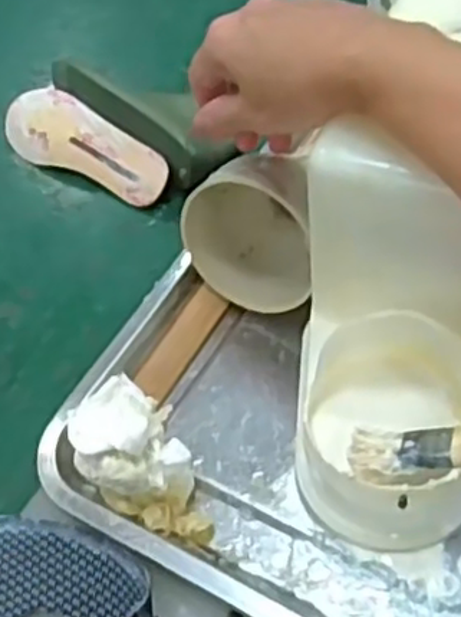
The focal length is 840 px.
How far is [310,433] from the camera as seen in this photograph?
427mm

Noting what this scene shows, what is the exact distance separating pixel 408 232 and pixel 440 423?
0.318 feet

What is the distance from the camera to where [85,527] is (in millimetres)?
443

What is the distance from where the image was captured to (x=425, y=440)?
1.308ft

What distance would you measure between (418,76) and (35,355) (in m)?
0.349

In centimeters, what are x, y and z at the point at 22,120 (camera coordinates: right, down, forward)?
(-17.9, -16.1, 71.4)

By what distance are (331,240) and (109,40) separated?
488 mm

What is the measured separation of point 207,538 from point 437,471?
0.130m

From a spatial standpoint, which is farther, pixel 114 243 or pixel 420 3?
pixel 114 243

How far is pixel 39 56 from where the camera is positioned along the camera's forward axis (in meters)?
0.812

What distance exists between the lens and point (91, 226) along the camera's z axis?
0.652m

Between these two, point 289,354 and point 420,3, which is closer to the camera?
point 420,3

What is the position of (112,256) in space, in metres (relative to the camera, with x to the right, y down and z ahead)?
(-0.090, -0.039, 0.635)

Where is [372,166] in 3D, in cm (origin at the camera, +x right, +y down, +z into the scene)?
(6.3, -6.4, 38.1)

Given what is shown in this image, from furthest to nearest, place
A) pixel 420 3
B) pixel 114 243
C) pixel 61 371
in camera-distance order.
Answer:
1. pixel 114 243
2. pixel 61 371
3. pixel 420 3

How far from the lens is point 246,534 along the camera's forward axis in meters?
0.445

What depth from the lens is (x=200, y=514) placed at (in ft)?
1.476

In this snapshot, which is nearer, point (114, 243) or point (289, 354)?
point (289, 354)

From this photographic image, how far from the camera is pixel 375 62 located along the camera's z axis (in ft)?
1.157

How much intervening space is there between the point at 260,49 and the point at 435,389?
0.192 meters

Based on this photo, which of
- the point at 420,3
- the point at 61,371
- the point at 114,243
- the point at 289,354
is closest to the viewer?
the point at 420,3

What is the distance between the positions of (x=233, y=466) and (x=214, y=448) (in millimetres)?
16

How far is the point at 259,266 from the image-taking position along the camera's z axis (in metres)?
0.544
